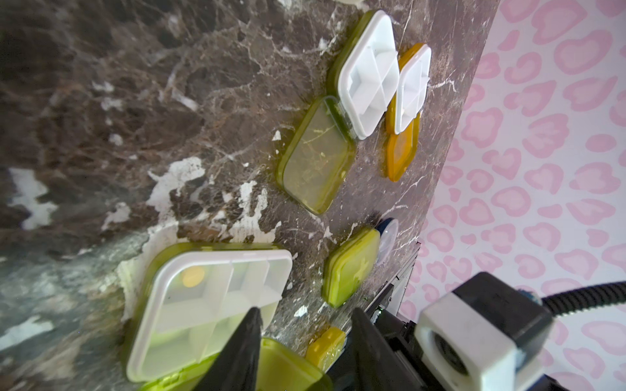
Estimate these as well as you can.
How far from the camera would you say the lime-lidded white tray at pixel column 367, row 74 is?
6.2 inches
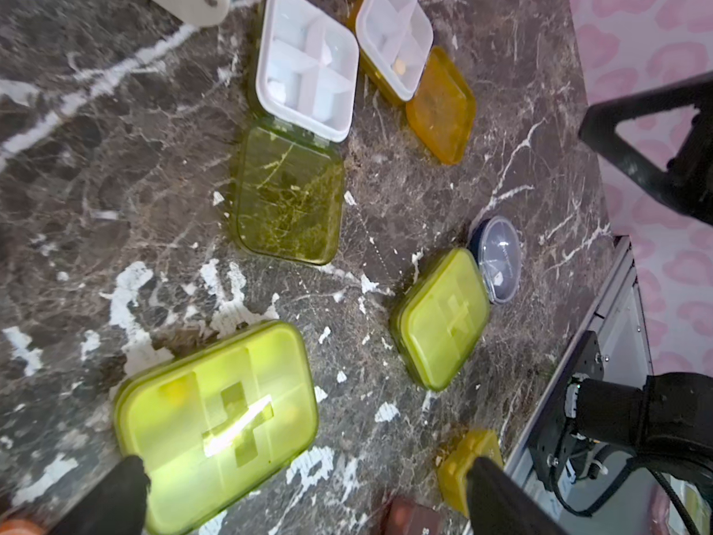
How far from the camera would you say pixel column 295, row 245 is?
9.1 inches
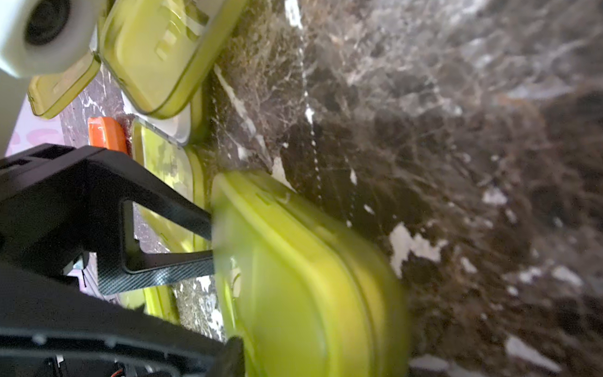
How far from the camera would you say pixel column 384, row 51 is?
3.3 inches
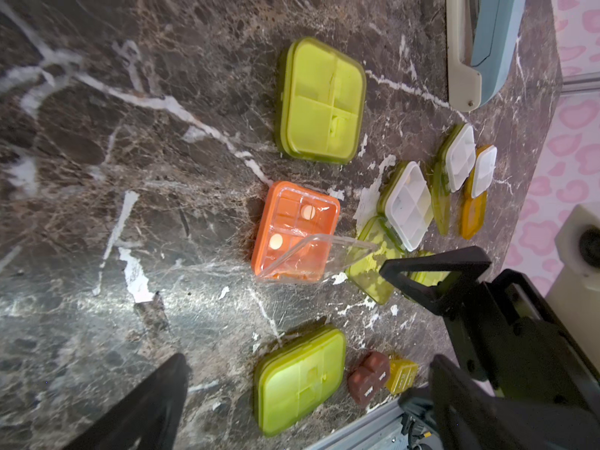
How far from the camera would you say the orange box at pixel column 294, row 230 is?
7.4 inches
